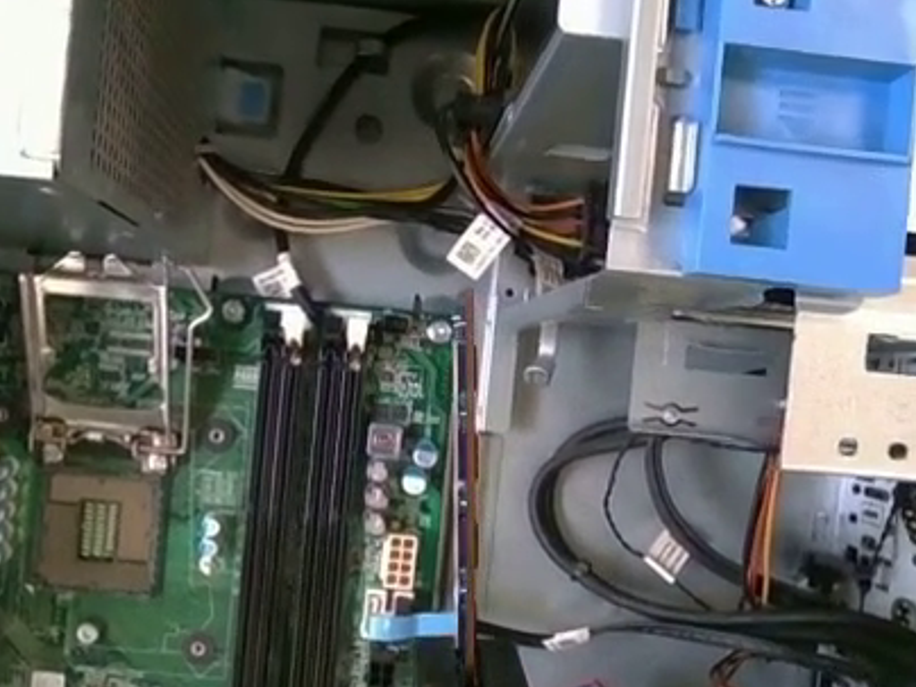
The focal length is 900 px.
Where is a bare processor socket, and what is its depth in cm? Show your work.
Location: (103, 513)
Edge pixels: (44, 528), (157, 536)
Size in pixels = √((157 - 44)² + (536 - 528)²) = 113 px
Physical size ≈ 3.9 cm
Depth = focal length × physical size / size in pixels = 900 × 3.9 / 113 = 31.1 cm
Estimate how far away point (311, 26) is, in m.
0.319
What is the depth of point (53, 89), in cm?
16.7
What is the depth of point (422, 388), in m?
0.314
